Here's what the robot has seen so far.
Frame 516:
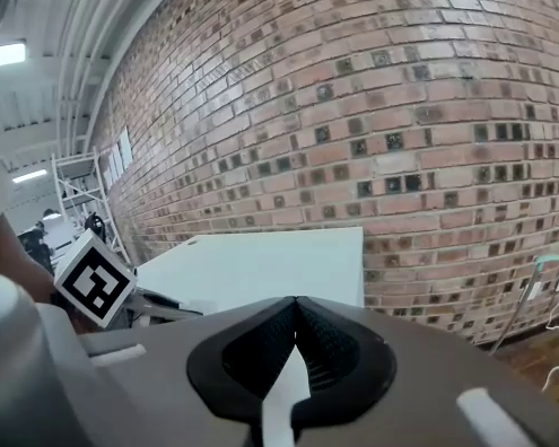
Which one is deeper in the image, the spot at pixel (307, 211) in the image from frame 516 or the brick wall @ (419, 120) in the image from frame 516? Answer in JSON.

{"value": "spot at pixel (307, 211) in the image from frame 516"}

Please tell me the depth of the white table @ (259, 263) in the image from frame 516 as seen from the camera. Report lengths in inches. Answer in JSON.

{"value_in": 17.4}

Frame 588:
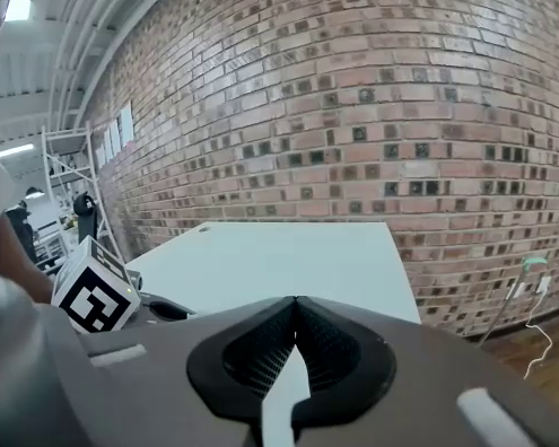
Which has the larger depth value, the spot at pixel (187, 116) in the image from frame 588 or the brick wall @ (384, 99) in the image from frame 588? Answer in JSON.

{"value": "spot at pixel (187, 116) in the image from frame 588"}

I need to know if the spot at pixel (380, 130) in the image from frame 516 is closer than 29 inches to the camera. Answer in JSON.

{"value": true}

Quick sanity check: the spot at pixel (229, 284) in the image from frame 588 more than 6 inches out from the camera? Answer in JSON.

{"value": true}

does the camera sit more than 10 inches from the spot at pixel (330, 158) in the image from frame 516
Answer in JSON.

{"value": true}

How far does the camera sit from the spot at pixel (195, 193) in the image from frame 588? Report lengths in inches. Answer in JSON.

{"value_in": 32.4}

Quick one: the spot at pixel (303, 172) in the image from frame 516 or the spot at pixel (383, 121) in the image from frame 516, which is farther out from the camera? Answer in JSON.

{"value": "spot at pixel (303, 172) in the image from frame 516"}

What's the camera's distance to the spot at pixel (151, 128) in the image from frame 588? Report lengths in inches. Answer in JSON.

{"value_in": 32.2}

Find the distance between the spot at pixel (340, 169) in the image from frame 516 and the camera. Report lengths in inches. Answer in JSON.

{"value_in": 18.1}

